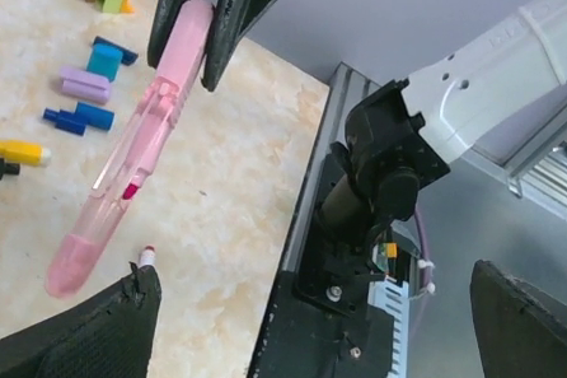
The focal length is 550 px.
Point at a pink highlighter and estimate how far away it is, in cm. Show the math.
Position in the image: (132, 162)
Endpoints: (61, 296), (210, 5)
Size in pixels = √((210 − 61)² + (296 − 5)²) = 327 px
Real size ≈ 11.7 cm
Distance from the camera = focal length × real size ÷ size in pixels = 550 × 11.7 ÷ 327 = 19.7 cm
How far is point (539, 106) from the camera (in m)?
0.759
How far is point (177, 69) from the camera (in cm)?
19.8
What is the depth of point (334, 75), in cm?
75.0
